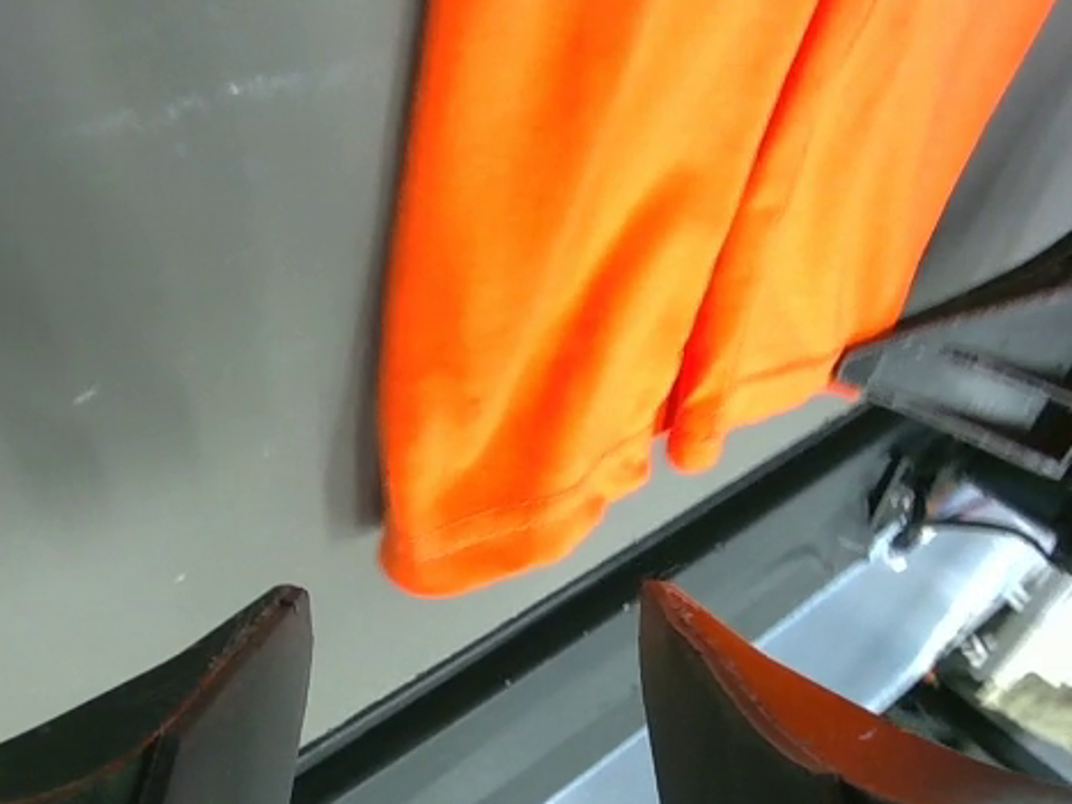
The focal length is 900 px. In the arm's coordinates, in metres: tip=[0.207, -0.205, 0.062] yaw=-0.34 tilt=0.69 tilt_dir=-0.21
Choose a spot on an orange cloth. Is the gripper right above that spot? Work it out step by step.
Orange cloth: at (687, 155)
Where the gripper would land: (300, 438)
Offset right in the picture ≈ 0.091 m
Offset up in the picture ≈ 0.036 m
Picture right, in the arm's axes = (cos(yaw), sin(yaw)) = (cos(-0.34), sin(-0.34)) = (0.943, -0.333)
Picture up, in the arm's axes = (-sin(yaw), cos(yaw)) = (0.333, 0.943)
Move = offset right × picture right + offset up × picture up = 0.091 × (0.943, -0.333) + 0.036 × (0.333, 0.943) = (0.098, 0.004) m
New position = tip + move = (0.207, -0.205) + (0.098, 0.004) = (0.305, -0.201) m
Length of the move = √(0.098² + 0.004²) = 0.098 m
Lined up (within 0.02 m)? 0.098 ≥ 0.02, so no
